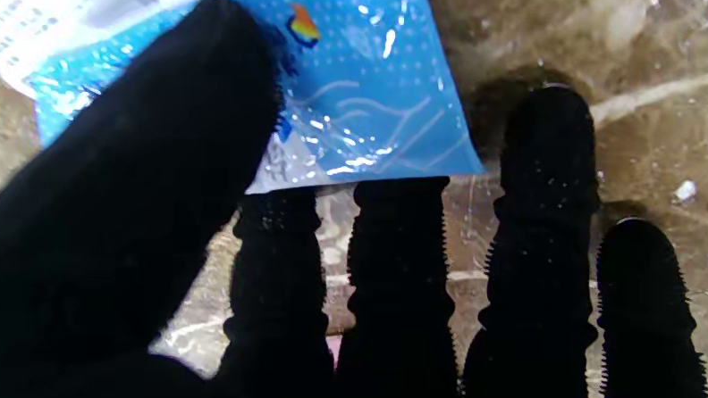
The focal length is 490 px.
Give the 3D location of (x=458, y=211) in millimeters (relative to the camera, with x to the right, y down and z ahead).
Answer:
(29, 3, 133)

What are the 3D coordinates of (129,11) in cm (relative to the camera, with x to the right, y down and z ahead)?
(-5.0, -4.2, 11.1)

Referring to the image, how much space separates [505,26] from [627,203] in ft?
0.183

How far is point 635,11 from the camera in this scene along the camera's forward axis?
8.2 centimetres

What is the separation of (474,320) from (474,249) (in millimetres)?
41

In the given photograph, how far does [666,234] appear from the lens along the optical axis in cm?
11.8

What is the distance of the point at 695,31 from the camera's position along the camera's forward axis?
0.081 metres

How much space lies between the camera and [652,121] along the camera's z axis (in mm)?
96

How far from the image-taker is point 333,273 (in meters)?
0.176

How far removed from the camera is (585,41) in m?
0.088

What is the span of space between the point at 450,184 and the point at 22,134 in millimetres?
140

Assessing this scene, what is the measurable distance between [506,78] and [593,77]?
1.7 cm

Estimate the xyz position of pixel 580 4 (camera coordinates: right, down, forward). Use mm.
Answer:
(40, -35, 84)

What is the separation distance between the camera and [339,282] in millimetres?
179

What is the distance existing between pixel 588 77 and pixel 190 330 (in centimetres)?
22.3

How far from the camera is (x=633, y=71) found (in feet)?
0.294

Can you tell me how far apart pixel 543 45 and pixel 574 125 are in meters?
0.017

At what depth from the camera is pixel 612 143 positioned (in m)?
0.103
